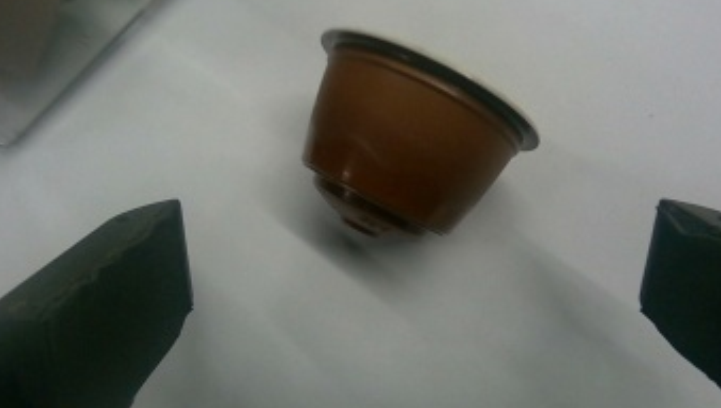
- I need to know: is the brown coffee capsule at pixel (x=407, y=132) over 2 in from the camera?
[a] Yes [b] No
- a
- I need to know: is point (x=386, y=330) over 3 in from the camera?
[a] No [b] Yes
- b
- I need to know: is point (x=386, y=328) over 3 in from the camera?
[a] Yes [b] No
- a
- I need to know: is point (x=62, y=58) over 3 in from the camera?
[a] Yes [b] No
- a
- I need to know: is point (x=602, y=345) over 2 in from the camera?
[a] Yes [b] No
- a
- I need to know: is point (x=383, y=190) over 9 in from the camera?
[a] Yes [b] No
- b
